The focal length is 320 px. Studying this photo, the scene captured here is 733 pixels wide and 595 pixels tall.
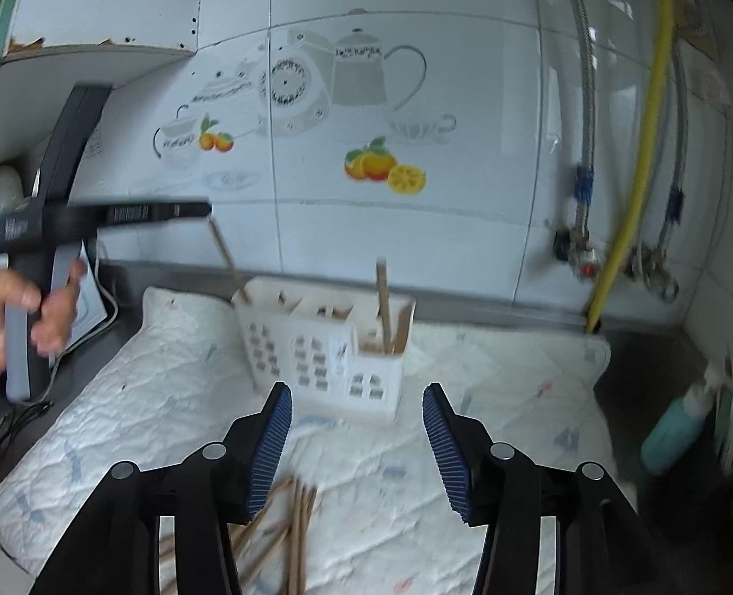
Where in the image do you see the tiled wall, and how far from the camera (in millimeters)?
(398,236), 404 millimeters

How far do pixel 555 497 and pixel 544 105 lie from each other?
0.382 metres

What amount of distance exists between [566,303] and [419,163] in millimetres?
269

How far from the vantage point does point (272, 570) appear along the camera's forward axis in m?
0.201

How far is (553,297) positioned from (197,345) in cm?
54.9

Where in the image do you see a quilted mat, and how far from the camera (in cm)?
(156,414), 34.6 cm

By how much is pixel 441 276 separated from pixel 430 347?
0.096 meters

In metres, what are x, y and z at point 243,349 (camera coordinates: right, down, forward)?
(-0.195, 0.082, 0.482)

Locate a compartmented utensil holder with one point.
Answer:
[324,357]

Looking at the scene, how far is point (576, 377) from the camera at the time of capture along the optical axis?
0.390m

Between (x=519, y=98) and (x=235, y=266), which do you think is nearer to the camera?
(x=519, y=98)

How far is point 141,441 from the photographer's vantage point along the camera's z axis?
0.304 metres

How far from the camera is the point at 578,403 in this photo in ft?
1.221

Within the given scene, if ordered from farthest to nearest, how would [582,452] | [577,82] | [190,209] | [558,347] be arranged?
[558,347] > [582,452] > [577,82] > [190,209]

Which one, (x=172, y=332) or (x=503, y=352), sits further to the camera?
(x=172, y=332)

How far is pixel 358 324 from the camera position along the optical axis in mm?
362

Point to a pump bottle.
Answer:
(676, 430)

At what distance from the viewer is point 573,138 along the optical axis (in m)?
0.288

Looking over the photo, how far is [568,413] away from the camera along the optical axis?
1.180 feet

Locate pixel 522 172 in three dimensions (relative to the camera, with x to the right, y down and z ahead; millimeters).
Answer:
(183, -147, 327)

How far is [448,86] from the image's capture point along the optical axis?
0.301m
